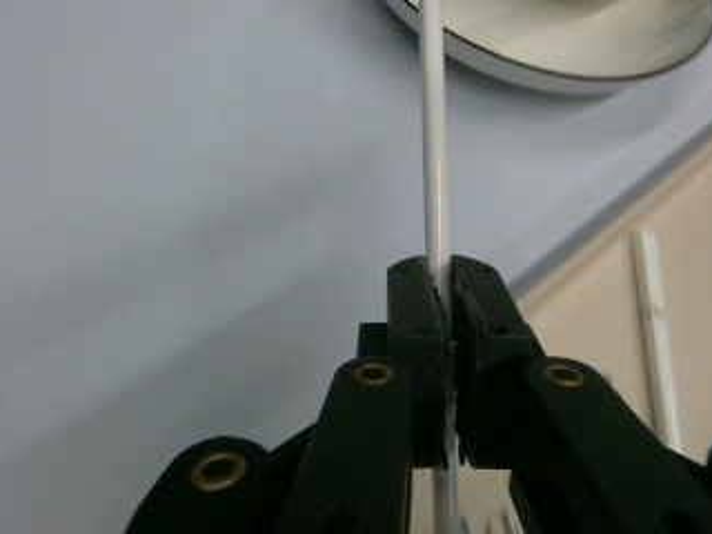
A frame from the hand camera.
Prompt: What's the difference between how far the white saucer at column 592, row 52 is and how far the spot at pixel column 208, row 190 is from the camera?
Options: 129 millimetres | 69 millimetres | 37 millimetres | 20 millimetres
Response: 37 millimetres

Prompt: I need to know if the spot at pixel column 475, row 508 is closer than 110 millimetres to the camera.
Options: Yes | No
Response: No

Prompt: what depth is the spot at pixel column 23, row 423 at
Options: 75 millimetres | 154 millimetres
Response: 154 millimetres

Prompt: Looking at this photo, what's the depth of the spot at pixel column 323, row 199?
Options: 192 millimetres | 643 millimetres | 430 millimetres | 287 millimetres
Response: 192 millimetres

Prompt: Give the depth of the spot at pixel column 147, row 254 relative to the camera.
Options: 286 millimetres | 178 millimetres
Response: 178 millimetres

Prompt: Depth of the spot at pixel column 646, row 390 from the viewer?
Options: 91 millimetres | 27 millimetres | 168 millimetres | 49 millimetres
Response: 168 millimetres

Prompt: What's the range from the camera to the spot at pixel column 537, row 41?
Options: 430 millimetres | 809 millimetres | 228 millimetres
Response: 228 millimetres

